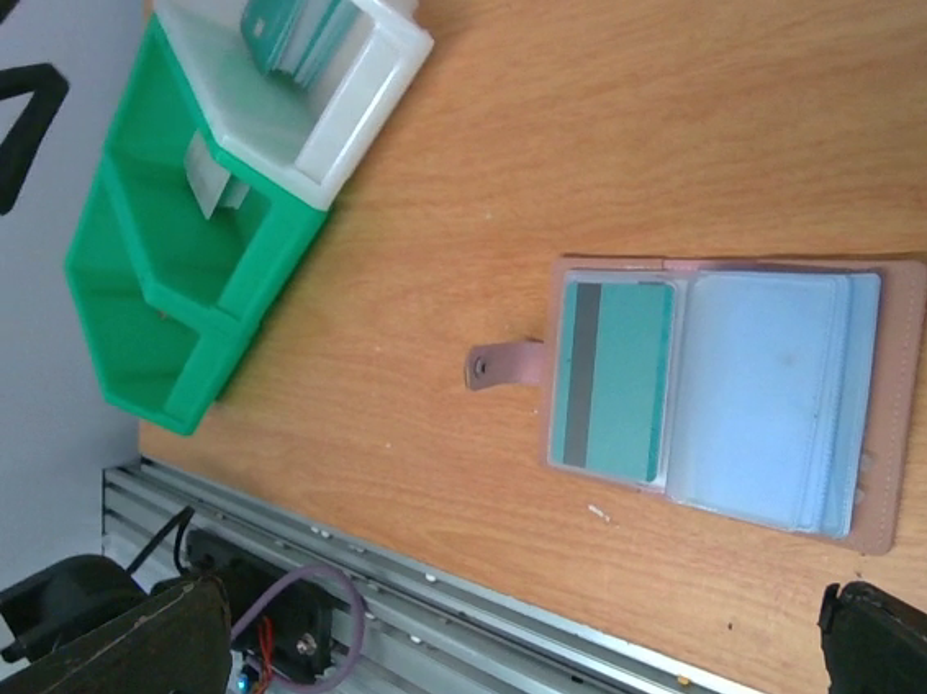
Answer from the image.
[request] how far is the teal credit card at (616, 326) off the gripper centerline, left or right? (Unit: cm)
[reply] 4.1 centimeters right
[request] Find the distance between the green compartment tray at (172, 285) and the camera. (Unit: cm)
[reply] 42.4 centimeters
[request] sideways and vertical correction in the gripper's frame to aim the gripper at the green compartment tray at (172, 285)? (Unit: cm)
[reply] 23.4 centimeters left; 5.1 centimeters down
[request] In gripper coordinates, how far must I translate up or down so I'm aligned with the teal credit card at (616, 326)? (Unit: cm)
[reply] 2.8 centimeters down
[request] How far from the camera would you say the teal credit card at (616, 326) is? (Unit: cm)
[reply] 28.7 centimeters
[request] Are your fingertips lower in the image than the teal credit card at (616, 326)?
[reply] yes
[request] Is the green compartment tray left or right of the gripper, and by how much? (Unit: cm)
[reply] 23.4 centimeters left
